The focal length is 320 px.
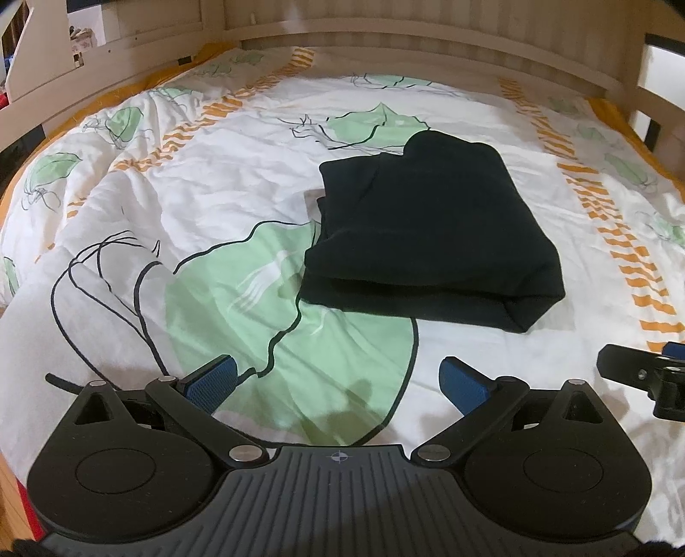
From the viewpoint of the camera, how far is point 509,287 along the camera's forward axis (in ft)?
0.684

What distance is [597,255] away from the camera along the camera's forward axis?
293 mm

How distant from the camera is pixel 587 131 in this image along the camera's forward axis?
0.654 metres

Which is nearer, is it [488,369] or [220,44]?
[488,369]

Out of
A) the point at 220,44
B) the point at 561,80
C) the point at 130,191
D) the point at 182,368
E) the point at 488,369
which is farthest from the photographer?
the point at 220,44

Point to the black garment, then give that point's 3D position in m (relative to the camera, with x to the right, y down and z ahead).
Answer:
(433, 231), at (0.070, -0.041, 0.228)

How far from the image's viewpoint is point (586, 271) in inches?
10.82

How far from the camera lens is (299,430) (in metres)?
0.181

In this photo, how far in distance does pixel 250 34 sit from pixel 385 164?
133.2cm

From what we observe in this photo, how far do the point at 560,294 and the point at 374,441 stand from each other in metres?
0.168

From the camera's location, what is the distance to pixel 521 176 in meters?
0.429

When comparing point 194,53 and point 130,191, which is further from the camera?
point 194,53

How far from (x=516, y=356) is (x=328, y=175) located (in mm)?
242

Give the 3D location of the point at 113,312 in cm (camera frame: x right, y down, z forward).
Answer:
(-12.4, 1.5, 14.3)

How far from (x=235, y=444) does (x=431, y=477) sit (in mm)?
43

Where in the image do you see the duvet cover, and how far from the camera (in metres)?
[205,205], 0.366 metres

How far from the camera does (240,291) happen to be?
269 millimetres

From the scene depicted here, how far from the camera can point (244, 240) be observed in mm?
310

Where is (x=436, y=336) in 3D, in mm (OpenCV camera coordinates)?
(73, 38, 230)
